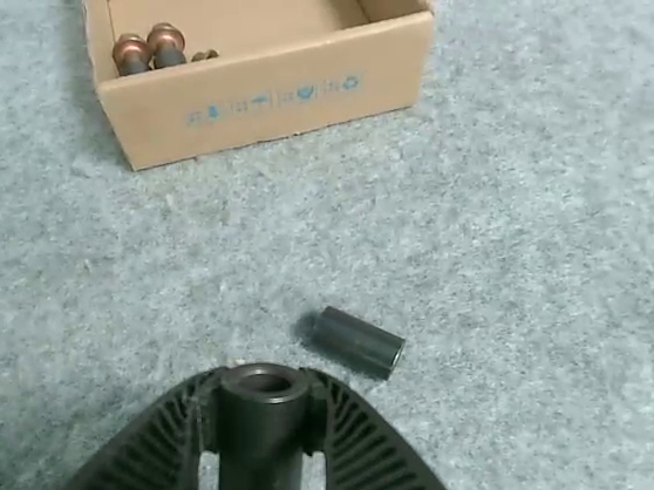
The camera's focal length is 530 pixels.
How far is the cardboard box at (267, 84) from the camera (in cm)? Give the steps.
Real size ≈ 15.4 cm
Opposite edges: (94, 84), (420, 84)
Size in the image = 420 − 94 = 326 px
Depth = focal length × real size ÷ size in the image = 530 × 15.4 ÷ 326 = 25.0 cm
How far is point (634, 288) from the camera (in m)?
0.220
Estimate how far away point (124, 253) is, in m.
0.241
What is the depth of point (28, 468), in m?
0.196
